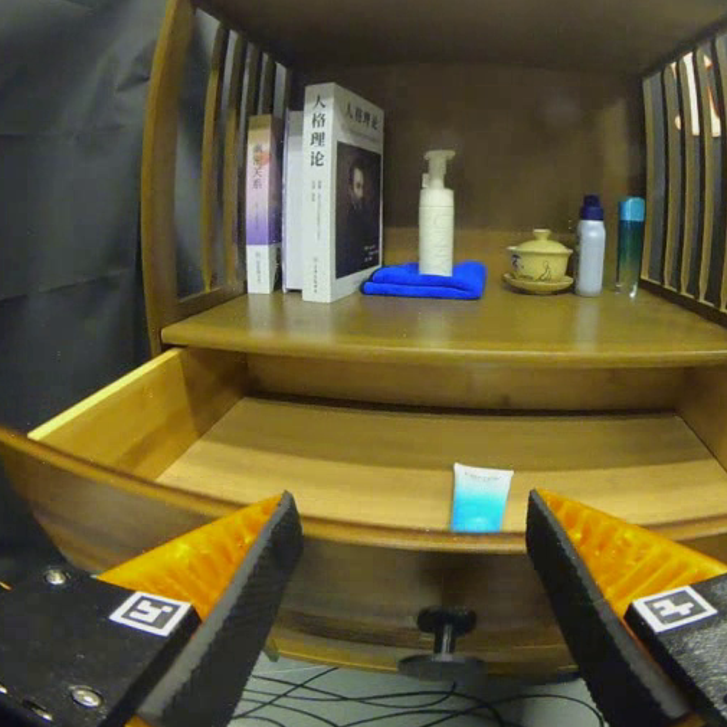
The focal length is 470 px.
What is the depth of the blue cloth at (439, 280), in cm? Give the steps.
Real size ≈ 13.7 cm
Edges: (367, 280), (485, 280)
Apparent size = 485 − 367 = 118 px
Distance = focal length × real size / apparent size = 470 × 13.7 / 118 = 54.6 cm
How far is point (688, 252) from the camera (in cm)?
49.0
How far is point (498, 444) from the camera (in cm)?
41.4
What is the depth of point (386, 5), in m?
0.41
